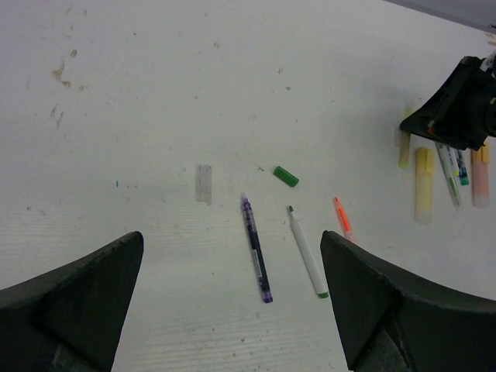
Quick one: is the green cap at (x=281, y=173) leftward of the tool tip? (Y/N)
N
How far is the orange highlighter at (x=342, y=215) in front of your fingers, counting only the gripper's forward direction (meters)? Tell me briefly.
Estimated 0.148m.
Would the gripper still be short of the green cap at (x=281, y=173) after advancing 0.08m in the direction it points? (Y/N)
Y
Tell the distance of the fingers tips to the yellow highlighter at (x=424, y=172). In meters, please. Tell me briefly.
Something like 0.395m.
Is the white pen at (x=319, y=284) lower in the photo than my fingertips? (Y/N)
Y.
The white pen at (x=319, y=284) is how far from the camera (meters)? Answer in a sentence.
The depth is 0.345m.
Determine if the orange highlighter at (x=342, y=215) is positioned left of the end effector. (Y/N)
N
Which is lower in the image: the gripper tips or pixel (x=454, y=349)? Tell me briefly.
Pixel (x=454, y=349) is lower in the image.
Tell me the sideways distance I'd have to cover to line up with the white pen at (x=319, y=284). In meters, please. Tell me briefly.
Should be 0.085m right.
